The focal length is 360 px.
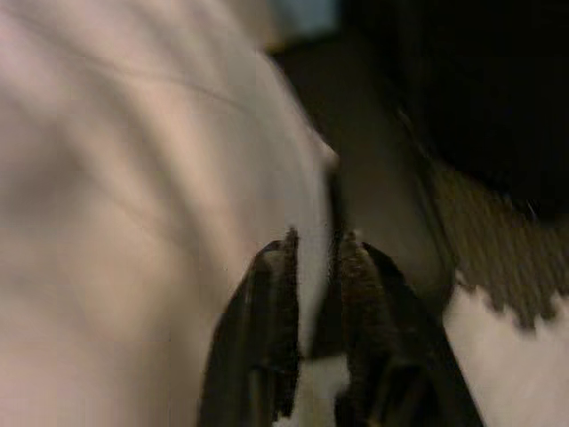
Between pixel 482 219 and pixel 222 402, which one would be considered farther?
pixel 482 219

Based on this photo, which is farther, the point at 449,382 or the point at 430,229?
the point at 430,229

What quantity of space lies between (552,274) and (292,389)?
799 mm

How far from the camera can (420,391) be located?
6.6 cm

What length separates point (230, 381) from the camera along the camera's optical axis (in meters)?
0.07

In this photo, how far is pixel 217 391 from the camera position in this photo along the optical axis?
66 mm

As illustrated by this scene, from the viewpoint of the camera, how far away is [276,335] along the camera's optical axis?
0.07 metres

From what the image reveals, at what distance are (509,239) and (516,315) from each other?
150 mm

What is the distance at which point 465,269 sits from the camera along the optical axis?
71.3cm

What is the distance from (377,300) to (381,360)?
0.046 ft

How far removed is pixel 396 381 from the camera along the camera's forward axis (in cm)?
6.9

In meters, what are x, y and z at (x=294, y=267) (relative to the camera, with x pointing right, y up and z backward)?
(0.002, -0.014, -0.087)

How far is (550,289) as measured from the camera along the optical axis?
0.67 meters

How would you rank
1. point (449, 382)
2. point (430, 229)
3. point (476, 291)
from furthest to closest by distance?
point (476, 291), point (430, 229), point (449, 382)

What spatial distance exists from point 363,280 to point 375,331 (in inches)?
0.64

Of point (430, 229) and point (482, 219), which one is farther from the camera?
point (482, 219)

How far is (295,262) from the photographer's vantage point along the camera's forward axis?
0.09m

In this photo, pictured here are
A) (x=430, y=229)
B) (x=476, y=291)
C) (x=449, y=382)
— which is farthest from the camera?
(x=476, y=291)

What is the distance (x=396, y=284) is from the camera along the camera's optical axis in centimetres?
8.8

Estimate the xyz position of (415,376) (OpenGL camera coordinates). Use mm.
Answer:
(25, -32, -67)

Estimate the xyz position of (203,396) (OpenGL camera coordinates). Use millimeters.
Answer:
(-16, -36, -67)

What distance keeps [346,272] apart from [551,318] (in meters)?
0.75

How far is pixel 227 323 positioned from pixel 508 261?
2.570 feet
